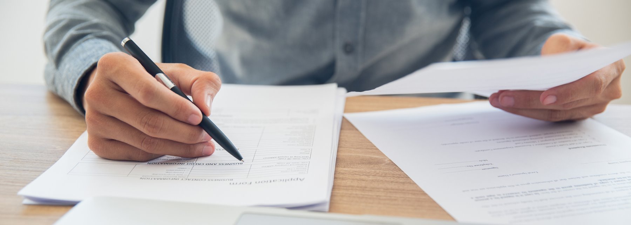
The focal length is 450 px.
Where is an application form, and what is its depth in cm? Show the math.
Pixel: (218, 178)
Edges: (19, 193), (337, 134)
Apparent span = √((337 - 19)² + (193 - 134)²) = 323 px
Physical span ≈ 28.9 cm
Distance = focal length × physical span / apparent span = 450 × 28.9 / 323 = 40.3 cm
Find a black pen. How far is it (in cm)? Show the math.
Pixel: (178, 91)
Edges: (124, 38), (243, 161)
Apparent span = √((243 - 124)² + (161 - 38)²) = 171 px
Physical span ≈ 15.5 cm
Distance = focal length × physical span / apparent span = 450 × 15.5 / 171 = 40.8 cm
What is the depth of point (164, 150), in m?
0.413
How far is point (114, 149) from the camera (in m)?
0.414
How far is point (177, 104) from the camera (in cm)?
38.8
